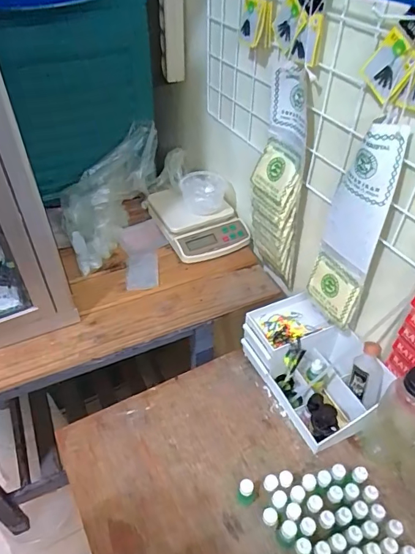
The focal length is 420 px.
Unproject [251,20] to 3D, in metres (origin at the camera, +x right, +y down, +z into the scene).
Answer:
(0.062, -0.363, 0.609)

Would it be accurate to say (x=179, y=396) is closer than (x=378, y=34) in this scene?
No

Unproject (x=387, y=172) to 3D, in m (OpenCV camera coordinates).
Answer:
(0.209, -0.121, 0.500)

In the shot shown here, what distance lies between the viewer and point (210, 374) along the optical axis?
2.479 feet

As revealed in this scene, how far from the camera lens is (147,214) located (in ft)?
3.210

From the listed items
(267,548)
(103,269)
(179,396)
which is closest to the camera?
(267,548)

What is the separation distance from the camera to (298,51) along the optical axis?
556 millimetres

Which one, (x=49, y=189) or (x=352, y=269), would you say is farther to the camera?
(x=49, y=189)

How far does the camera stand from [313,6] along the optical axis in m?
0.514

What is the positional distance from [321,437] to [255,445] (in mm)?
102

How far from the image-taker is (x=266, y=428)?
0.685 meters

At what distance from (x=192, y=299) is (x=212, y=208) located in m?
0.223

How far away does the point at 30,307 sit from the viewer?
0.667m

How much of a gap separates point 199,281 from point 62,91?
0.438 metres

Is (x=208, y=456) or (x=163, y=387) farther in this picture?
(x=163, y=387)

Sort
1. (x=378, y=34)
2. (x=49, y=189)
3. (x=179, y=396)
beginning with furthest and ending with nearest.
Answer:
(x=49, y=189), (x=179, y=396), (x=378, y=34)

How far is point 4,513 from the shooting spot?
944mm

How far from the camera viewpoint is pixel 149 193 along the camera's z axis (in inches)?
37.16

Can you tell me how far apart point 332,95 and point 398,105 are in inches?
4.63

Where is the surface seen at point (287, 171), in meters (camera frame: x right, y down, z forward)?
(0.122, -0.161, 0.653)

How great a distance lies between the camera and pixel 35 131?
2.761 feet

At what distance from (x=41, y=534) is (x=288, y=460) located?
29.16 inches

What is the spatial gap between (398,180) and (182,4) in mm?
492
